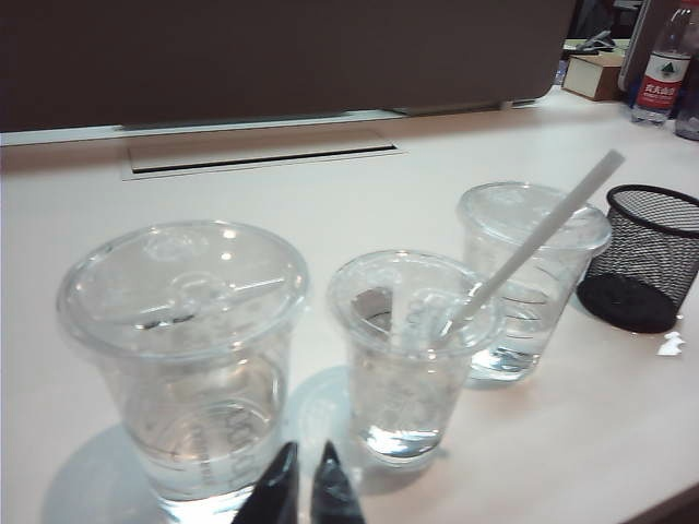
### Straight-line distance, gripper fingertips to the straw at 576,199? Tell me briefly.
Estimated at 17.1 cm.

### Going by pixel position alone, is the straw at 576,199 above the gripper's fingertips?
Yes.

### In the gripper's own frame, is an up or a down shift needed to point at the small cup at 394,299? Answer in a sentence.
Shift down.

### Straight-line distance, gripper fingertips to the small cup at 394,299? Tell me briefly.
Estimated at 17.6 cm.

